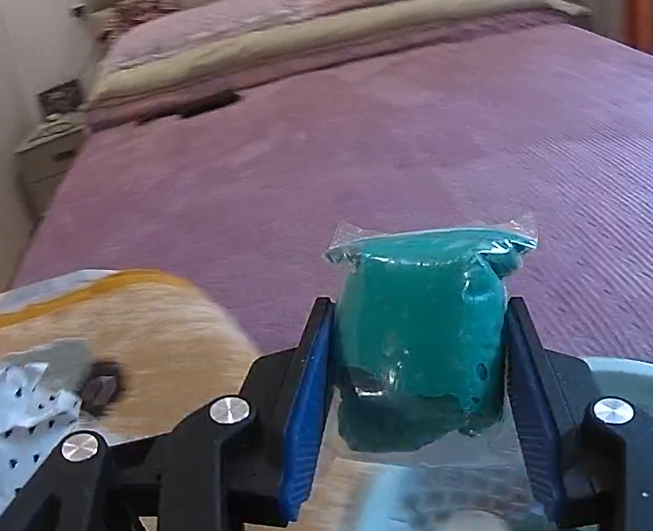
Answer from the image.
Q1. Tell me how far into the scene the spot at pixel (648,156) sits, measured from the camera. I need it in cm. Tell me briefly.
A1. The range from the camera to the spot at pixel (648,156) is 77.7cm.

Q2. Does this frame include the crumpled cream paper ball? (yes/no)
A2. no

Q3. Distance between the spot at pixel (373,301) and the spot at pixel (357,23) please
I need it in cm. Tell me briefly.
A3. distance from the spot at pixel (373,301) to the spot at pixel (357,23) is roughly 158.8cm

